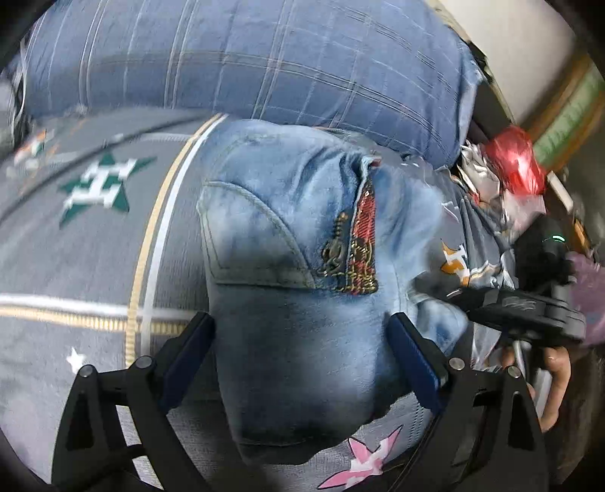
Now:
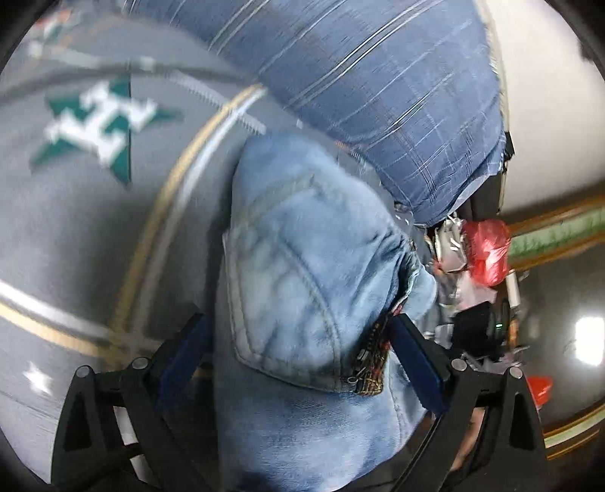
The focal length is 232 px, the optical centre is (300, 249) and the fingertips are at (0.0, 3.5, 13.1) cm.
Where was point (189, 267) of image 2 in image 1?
[185, 250]
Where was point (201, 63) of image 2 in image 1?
[161, 120]
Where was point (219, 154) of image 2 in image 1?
[192, 170]
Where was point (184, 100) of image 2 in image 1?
[155, 148]
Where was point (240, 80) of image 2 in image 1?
[199, 118]
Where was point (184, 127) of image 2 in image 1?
[159, 165]
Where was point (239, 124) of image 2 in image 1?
[203, 144]
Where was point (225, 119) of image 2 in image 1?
[192, 147]
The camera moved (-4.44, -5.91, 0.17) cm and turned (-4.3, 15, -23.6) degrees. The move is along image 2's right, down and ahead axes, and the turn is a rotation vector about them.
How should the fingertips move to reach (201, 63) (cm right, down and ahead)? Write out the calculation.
In image 1: (161, 120)
Lens distortion: too large to triangulate
Estimated depth ~ 17.4 cm
Right of the camera ~ -10.7 cm
Down from the camera ~ -20.1 cm
From the fingertips = (right, down, depth) - fingertips = (-10.7, -20.1, 17.4) - (0.0, 3.5, 13.1) = (-10.7, -23.6, 4.3) cm
Between the fingers? no
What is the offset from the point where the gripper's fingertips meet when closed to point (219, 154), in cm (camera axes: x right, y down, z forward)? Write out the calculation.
In image 1: (192, 170)
Lens distortion: too large to triangulate
Estimated depth ~ 15.9 cm
Right of the camera ~ -6.2 cm
Down from the camera ~ -7.2 cm
From the fingertips = (right, down, depth) - fingertips = (-6.2, -7.2, 15.9) - (0.0, 3.5, 13.1) = (-6.2, -10.7, 2.8) cm
Between the fingers? no
